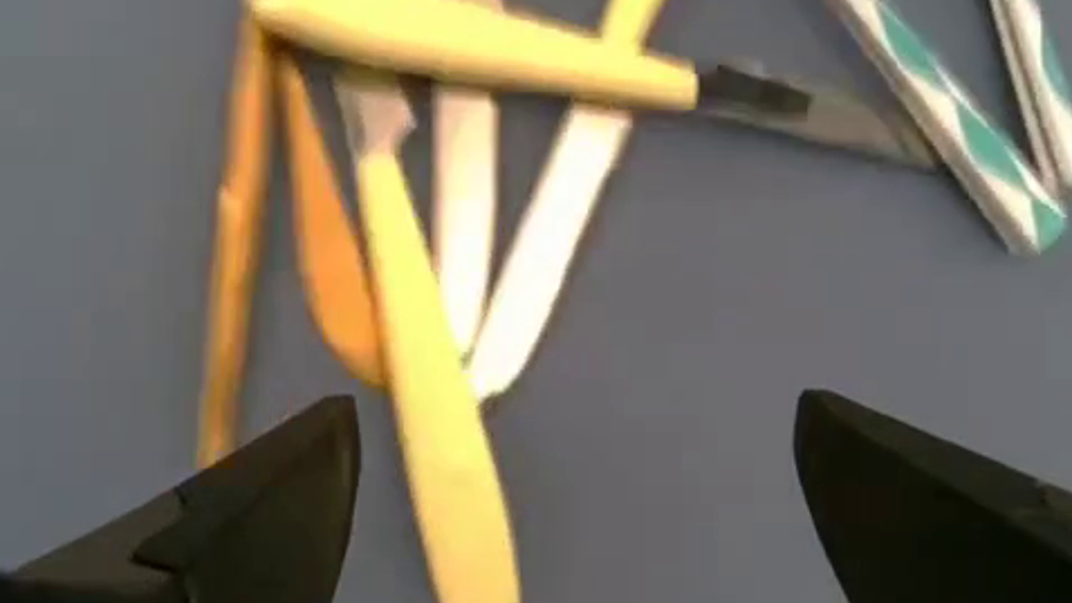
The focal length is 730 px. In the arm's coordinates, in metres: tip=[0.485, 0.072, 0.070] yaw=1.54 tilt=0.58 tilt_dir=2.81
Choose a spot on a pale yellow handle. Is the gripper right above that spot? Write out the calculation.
Pale yellow handle: at (460, 505)
Going straight down, the gripper lands at: (492, 440)
Error right in the picture ≈ -0.010 m
Error up in the picture ≈ -0.014 m
Picture right, in the arm's axes = (cos(yaw), sin(yaw)) = (cos(1.54), sin(1.54)) = (0.031, 1.000)
Picture up, in the arm's axes = (-sin(yaw), cos(yaw)) = (-1.000, 0.031)
Move = error right × picture right + error up × picture up = -0.010 × (0.031, 1.000) + (-0.014) × (-1.000, 0.031) = (0.014, -0.010) m
Target = tip + move = (0.485, 0.072) + (0.014, -0.010) = (0.499, 0.062) m
Length of the move = √(0.014² + (-0.010)²) = 0.017 m
Lined up (within 0.02 m)? 0.017 < 0.02, so yes
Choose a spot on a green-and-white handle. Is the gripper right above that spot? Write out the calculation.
Green-and-white handle: at (1023, 211)
Going straight down, the gripper lands at: (492, 440)
Error right in the picture ≈ 0.150 m
Error up in the picture ≈ 0.065 m
Picture right, in the arm's axes = (cos(yaw), sin(yaw)) = (cos(1.54), sin(1.54)) = (0.031, 1.000)
Picture up, in the arm's axes = (-sin(yaw), cos(yaw)) = (-1.000, 0.031)
Move = error right × picture right + error up × picture up = 0.150 × (0.031, 1.000) + 0.065 × (-1.000, 0.031) = (-0.060, 0.152) m
Target = tip + move = (0.485, 0.072) + (-0.060, 0.152) = (0.425, 0.224) m
Length of the move = √((-0.060)² + 0.152²) = 0.163 m
Lined up (within 0.02 m)? 0.163 ≥ 0.02, so no
